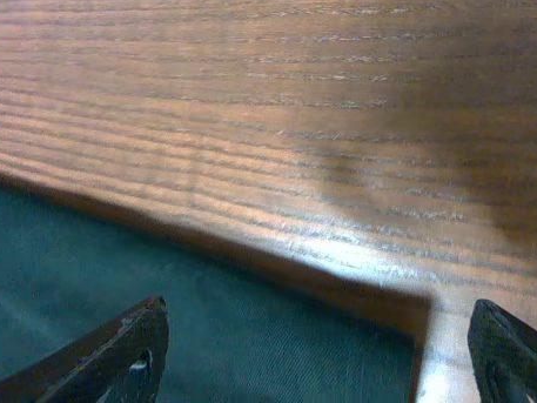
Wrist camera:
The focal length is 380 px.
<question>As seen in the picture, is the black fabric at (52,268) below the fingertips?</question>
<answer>No.</answer>
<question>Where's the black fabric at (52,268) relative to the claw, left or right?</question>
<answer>left</answer>
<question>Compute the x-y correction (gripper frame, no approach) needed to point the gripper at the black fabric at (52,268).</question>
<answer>It's 135 millimeters to the left and 44 millimeters down.</answer>
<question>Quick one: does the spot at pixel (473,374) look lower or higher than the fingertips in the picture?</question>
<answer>In the picture, the spot at pixel (473,374) appears lower than the fingertips.</answer>
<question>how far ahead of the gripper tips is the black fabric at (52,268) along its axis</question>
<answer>Still 84 millimeters.</answer>
